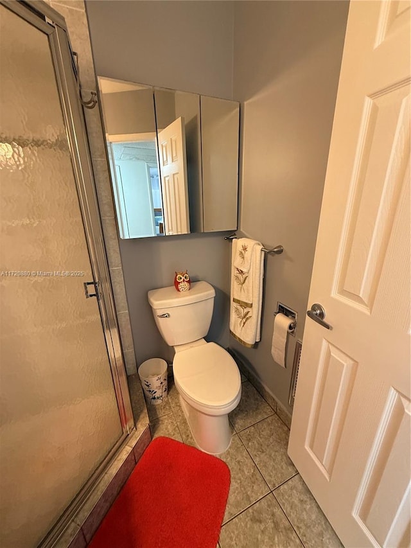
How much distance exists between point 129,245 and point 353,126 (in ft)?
3.86

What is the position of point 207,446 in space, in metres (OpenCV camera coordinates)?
(0.01, 0.96, 1.26)

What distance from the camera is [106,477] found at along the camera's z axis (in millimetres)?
1051

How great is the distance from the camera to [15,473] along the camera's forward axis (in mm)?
782

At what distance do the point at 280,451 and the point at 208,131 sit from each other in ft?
6.14

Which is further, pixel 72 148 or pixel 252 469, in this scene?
pixel 252 469

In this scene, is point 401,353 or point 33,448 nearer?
point 401,353

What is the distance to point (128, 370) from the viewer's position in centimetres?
163

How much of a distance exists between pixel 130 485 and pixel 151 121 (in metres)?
1.87

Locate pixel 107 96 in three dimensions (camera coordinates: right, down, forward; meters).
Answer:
(-0.47, -0.85, 1.08)

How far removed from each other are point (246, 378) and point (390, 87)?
5.74 feet

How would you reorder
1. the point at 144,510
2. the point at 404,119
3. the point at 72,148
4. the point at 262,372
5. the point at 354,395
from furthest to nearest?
the point at 262,372 > the point at 144,510 > the point at 72,148 > the point at 354,395 > the point at 404,119

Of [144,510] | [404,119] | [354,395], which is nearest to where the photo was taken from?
[404,119]

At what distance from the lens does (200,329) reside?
1528mm

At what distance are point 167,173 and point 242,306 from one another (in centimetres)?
91

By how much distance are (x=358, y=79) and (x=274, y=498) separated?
1.66 m

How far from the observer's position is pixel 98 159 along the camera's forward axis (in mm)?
1199

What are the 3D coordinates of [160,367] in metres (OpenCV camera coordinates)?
(-0.33, 0.68, 1.64)

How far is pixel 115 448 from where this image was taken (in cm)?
116

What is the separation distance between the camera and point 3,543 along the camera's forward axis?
75 cm

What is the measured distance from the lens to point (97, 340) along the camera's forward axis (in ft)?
3.51

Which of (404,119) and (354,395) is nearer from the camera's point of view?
(404,119)

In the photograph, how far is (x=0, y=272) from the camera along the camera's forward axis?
74 centimetres
